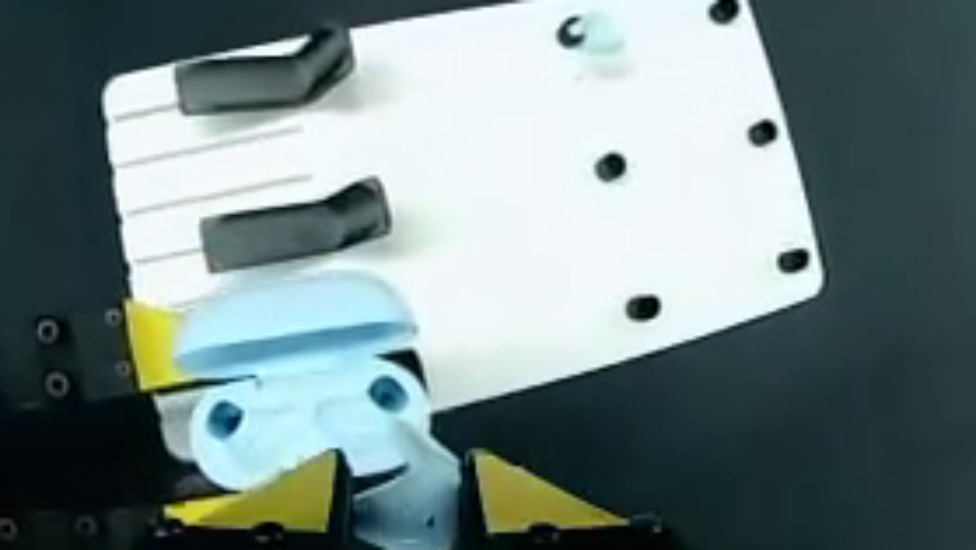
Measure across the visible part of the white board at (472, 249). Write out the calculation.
Real size ≈ 15.8 cm
Edges: (427, 18), (500, 393)
Apparent size = √((500 − 427)² + (393 − 18)²) = 382 px
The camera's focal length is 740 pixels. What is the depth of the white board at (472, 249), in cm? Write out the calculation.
Depth = focal length × real size / apparent size = 740 × 15.8 / 382 = 30.6 cm
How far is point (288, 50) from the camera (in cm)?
30.4
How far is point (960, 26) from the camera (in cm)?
35.4
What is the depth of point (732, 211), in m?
0.307
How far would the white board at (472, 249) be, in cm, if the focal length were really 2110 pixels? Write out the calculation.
Depth = focal length × real size / apparent size = 2110 × 15.8 / 382 = 87.3 cm
